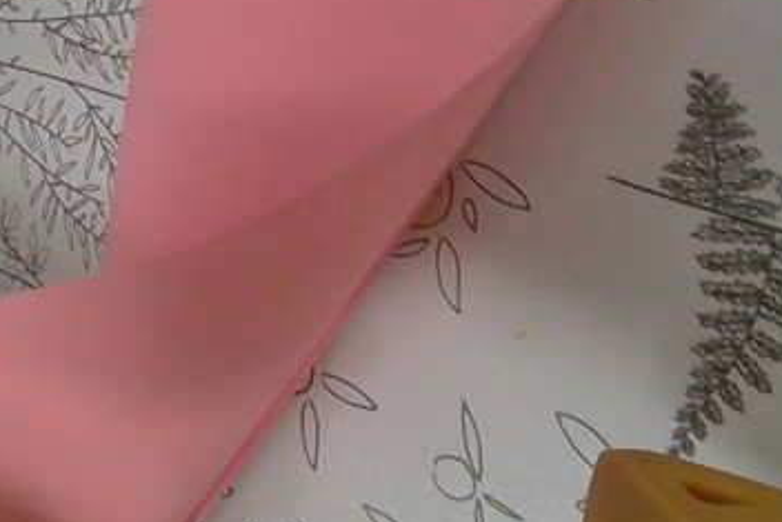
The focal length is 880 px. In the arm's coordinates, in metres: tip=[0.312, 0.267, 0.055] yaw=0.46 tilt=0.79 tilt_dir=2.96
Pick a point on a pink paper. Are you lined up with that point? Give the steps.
Pink paper: pixel (329, 45)
Spot straight below the gripper: (460, 414)
Gap right in the picture ≈ -0.018 m
Gap up in the picture ≈ 0.052 m
Picture right, in the arm's axes = (cos(yaw), sin(yaw)) = (cos(0.46), sin(0.46)) = (0.896, 0.444)
Picture up, in the arm's axes = (-sin(yaw), cos(yaw)) = (-0.444, 0.896)
Move = gap right × picture right + gap up × picture up = -0.018 × (0.896, 0.444) + 0.052 × (-0.444, 0.896) = (-0.039, 0.039) m
Target = tip + move = (0.312, 0.267) + (-0.039, 0.039) = (0.273, 0.306) m
Length of the move = √((-0.039)² + 0.039²) = 0.055 m
Lined up (within 0.02 m)? 0.055 ≥ 0.02, so no
